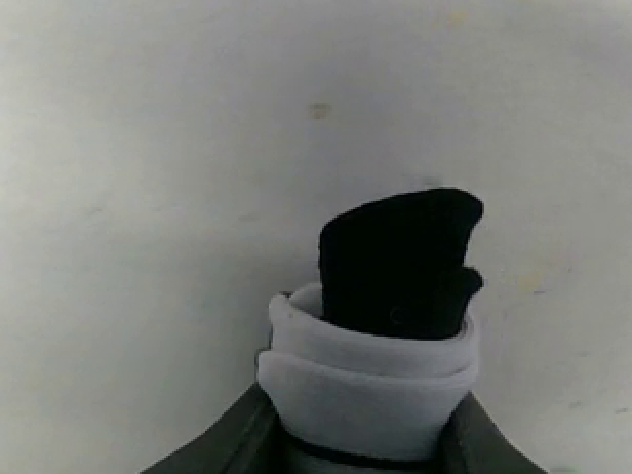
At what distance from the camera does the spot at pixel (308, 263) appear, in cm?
about 15.2 centimeters

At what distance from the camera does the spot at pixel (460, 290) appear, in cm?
about 12.0 centimeters

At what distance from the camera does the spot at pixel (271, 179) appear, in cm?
about 14.5 centimeters

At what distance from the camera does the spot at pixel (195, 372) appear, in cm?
about 15.3 centimeters

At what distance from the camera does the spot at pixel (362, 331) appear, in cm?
about 11.6 centimeters

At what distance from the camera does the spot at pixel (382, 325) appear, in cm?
about 11.6 centimeters

